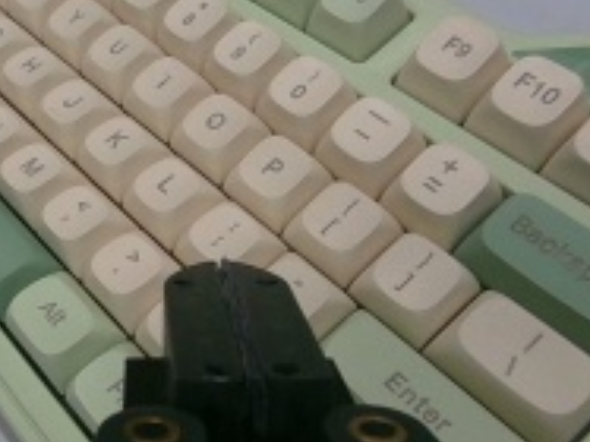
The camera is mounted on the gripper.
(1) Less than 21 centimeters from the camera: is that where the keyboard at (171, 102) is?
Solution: yes
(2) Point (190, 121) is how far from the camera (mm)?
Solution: Point (190, 121) sits about 160 millimeters away.
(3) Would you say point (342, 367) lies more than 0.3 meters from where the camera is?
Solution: no
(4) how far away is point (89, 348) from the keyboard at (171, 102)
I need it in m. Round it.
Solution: Estimated: 0.06 meters.
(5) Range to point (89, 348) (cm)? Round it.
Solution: Around 13 centimeters.
